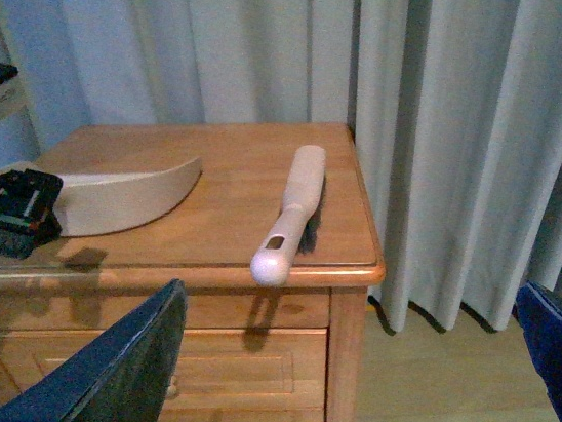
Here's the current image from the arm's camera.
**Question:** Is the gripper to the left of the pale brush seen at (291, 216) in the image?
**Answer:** No

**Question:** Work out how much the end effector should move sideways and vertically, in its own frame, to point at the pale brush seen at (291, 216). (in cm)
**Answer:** 2.8 cm left / 10.8 cm down

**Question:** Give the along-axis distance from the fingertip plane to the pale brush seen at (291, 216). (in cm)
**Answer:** Approx. 21.2 cm

